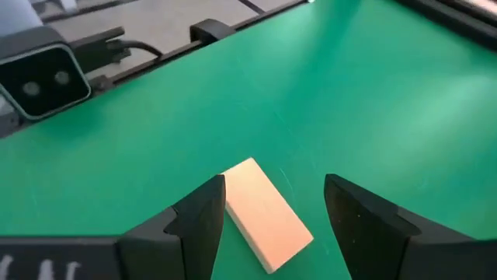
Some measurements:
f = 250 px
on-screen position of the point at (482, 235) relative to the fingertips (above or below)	below
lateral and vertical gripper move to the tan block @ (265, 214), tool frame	0.1 cm to the left, 3.5 cm down
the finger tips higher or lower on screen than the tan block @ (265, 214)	higher
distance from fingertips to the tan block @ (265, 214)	4.4 cm
